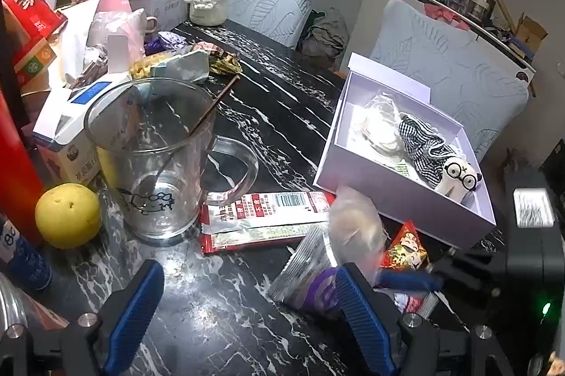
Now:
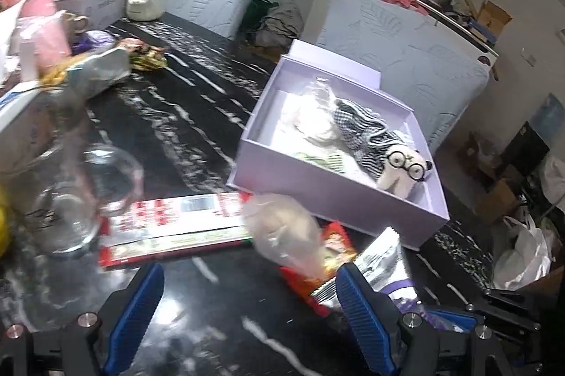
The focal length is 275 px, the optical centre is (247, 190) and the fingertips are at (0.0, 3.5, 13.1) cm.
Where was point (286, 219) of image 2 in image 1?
[361, 220]
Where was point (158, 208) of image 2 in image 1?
[255, 201]
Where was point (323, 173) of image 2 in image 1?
[398, 179]
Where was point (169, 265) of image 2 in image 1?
[262, 254]
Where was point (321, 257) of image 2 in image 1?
[397, 254]
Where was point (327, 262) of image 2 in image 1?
[402, 258]
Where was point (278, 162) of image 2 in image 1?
[361, 167]
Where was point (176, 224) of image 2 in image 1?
[273, 217]
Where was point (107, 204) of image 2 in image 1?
[208, 194]
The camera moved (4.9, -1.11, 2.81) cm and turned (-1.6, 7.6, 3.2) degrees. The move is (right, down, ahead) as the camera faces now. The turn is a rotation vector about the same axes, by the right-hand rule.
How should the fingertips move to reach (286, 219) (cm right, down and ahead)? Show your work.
Same point in image 1: (361, 220)
Lens distortion: too large to triangulate
Depth: about 19.0 cm
Right of the camera = (x - centre x) * depth / focal length = (286 - 247) * 19.0 / 275 = 2.7 cm
Down from the camera = (y - centre y) * depth / focal length = (219 - 190) * 19.0 / 275 = 2.0 cm
From the fingertips = (right, down, depth) - fingertips = (2.7, 2.0, 19.0) - (0.0, 3.5, 13.1) = (2.7, -1.5, 5.9) cm
Between the fingers? no
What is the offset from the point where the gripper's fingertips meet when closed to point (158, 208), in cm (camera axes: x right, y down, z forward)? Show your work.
Same point in image 1: (255, 201)
Lens distortion: small
With the camera's turn undone = (255, 201) rotated by (1.6, -7.6, -3.2) degrees = (219, 194)
Disparity in x = 219 - 158 = 61 px
Pixels from centre = 219 - 247 = -28 px
Depth = (focal length * move right - pixels from centre * move ahead) / disparity = (275 * 4.9 - (-28) * 2.81) / 61 = (1347.5 - (-78.68)) / 61 = 1426.18 / 61 = 23.4 cm
Right of the camera: about -7.9 cm
Down from the camera: about 1.6 cm
From the fingertips = (right, down, depth) - fingertips = (-7.9, 1.6, 23.4) - (0.0, 3.5, 13.1) = (-7.9, -1.9, 10.3) cm
Between the fingers? no
